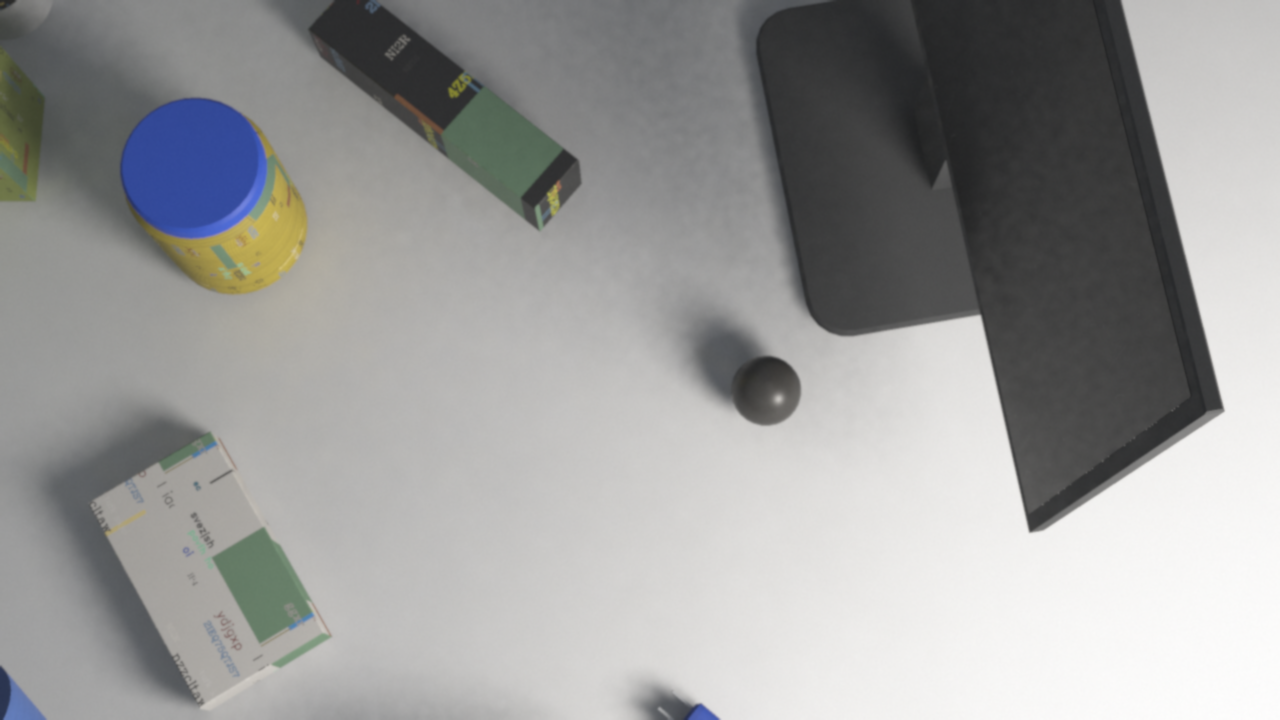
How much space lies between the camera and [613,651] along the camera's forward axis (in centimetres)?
107.5

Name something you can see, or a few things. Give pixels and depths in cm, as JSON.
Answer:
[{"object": "box", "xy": [447, 108], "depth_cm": 110.7}, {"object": "jar", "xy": [213, 195], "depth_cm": 101.1}]

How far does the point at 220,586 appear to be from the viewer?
3.474 feet

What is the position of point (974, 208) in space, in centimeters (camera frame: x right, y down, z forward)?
(18.2, -8.2, 97.9)

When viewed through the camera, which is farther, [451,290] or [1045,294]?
[451,290]

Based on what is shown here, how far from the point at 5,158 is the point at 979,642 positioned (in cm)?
65.4

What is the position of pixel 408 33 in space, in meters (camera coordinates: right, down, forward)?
(-0.144, -0.203, 1.118)

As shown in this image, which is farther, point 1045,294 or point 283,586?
point 283,586

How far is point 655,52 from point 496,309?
19.8 cm

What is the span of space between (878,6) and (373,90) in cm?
32.7

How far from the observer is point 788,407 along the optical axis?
1.075 m

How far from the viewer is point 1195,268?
1.128 meters

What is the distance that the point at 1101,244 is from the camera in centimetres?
76.1

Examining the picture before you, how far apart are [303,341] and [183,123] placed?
16.5cm

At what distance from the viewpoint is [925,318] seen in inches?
43.74

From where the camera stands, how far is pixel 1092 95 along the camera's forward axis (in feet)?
2.425

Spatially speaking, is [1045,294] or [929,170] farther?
[929,170]

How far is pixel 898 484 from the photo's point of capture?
1.097 metres
